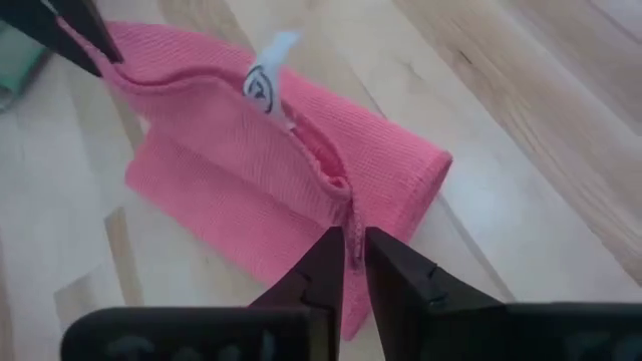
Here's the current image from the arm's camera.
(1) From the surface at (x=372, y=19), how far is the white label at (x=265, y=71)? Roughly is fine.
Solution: 0.11 metres
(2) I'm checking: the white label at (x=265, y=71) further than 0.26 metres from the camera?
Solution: no
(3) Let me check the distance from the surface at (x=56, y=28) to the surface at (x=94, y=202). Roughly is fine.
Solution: 0.13 metres
